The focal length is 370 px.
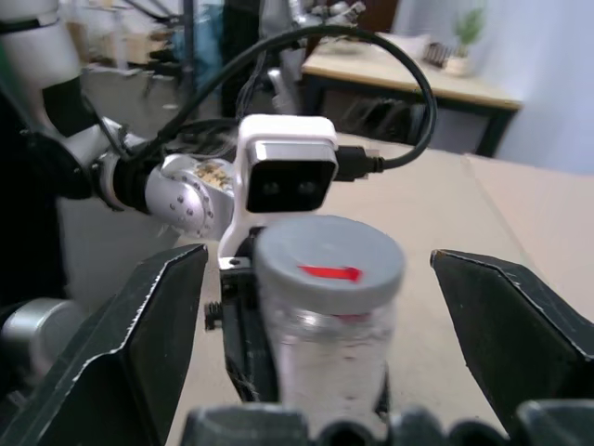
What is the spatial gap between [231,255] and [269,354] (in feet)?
0.233

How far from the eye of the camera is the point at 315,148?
158 millimetres

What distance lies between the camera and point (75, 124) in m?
0.297

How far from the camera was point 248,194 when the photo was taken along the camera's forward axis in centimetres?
16.7

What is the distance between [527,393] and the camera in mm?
67

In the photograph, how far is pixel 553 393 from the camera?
0.204 feet

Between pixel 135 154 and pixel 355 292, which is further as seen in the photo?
pixel 135 154

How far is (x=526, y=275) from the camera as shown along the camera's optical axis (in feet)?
0.244

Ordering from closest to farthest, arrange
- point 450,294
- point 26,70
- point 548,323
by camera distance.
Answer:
point 548,323, point 450,294, point 26,70

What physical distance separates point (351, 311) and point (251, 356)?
4.8 cm

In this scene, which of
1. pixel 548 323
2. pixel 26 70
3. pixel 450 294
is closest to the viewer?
pixel 548 323

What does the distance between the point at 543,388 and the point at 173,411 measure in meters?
0.070

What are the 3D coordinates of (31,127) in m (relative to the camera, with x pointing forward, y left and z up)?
(0.286, 0.207, 0.075)

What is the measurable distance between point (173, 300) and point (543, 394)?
7.2 centimetres

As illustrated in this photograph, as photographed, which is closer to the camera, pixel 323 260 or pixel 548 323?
pixel 548 323

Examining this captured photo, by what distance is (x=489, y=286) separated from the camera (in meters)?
0.078

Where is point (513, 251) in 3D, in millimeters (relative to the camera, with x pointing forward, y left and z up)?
(434, -265, -34)

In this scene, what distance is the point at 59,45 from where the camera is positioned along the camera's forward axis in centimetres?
26.7

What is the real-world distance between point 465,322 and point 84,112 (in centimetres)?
32.5

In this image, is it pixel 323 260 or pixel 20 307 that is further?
pixel 20 307

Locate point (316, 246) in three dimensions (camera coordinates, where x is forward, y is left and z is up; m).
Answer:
(0.111, -0.007, -0.007)

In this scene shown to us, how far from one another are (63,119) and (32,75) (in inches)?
1.43

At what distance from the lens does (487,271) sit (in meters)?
0.079
